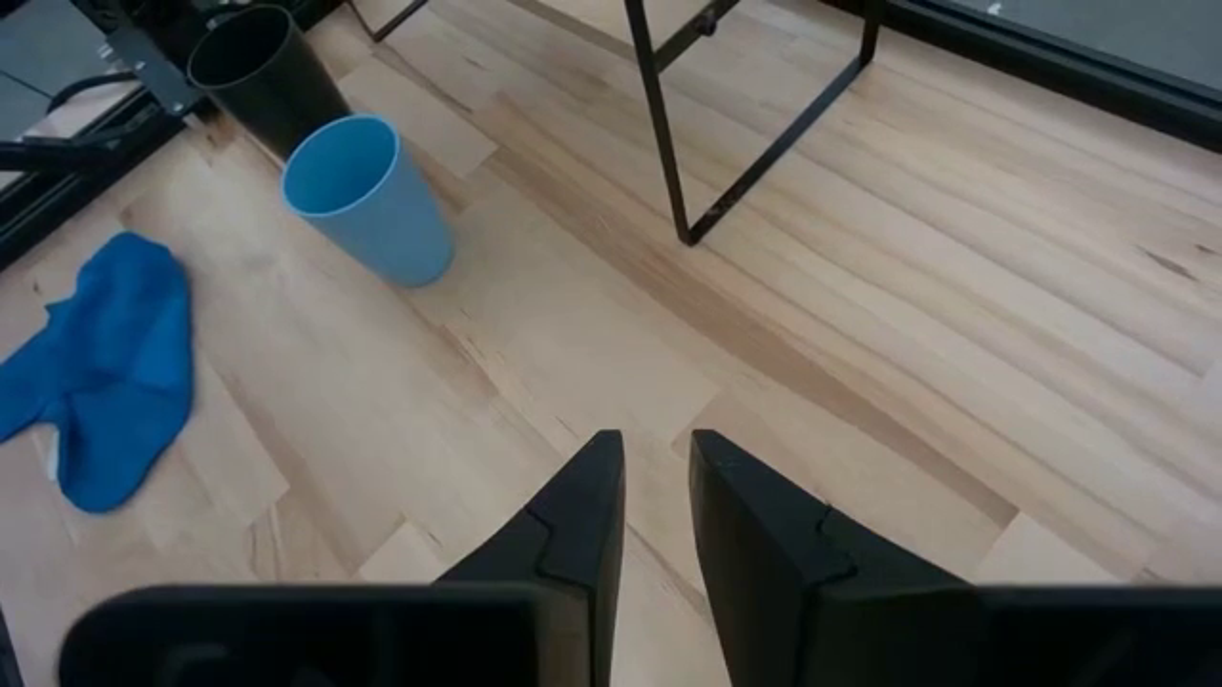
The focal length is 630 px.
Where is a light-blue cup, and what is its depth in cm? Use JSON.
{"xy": [354, 216], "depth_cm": 36.5}
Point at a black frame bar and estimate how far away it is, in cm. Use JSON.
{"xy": [659, 58], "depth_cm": 29.1}
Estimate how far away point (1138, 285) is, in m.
0.341
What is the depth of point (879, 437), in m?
0.337
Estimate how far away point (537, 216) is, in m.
0.456
